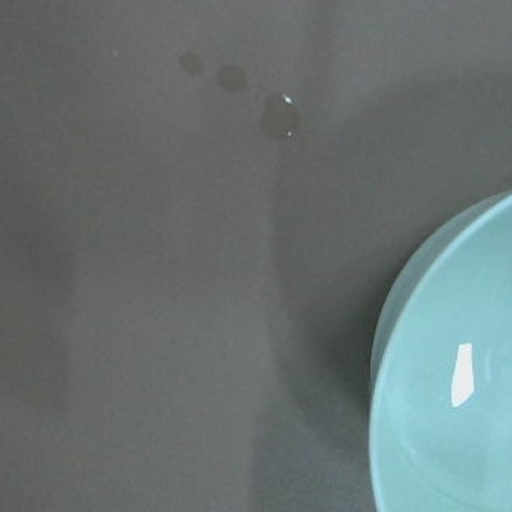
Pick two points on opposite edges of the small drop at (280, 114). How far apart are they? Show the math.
Physical size ~ 1.2 cm
Edge pixels: (280, 93), (280, 139)
Size in pixels = 139 - 93 = 46 px
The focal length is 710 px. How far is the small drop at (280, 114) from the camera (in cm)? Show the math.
Distance = focal length * physical size / size in pixels = 710 * 1.2 / 46 = 18.5 cm
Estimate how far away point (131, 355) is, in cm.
19.5
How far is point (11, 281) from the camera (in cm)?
18.8
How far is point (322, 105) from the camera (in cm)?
19.4
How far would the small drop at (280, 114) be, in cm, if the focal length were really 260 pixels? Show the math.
Distance = focal length * physical size / size in pixels = 260 * 1.2 / 46 = 6.8 cm
